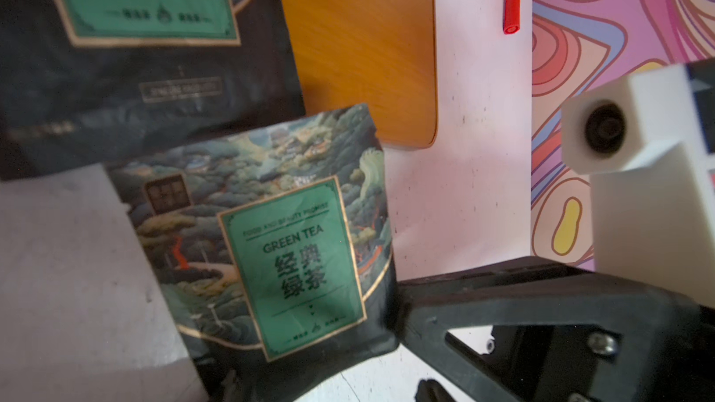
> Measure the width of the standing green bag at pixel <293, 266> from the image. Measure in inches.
About 3.0 in.
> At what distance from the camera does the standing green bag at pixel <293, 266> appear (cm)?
About 9.4 cm.
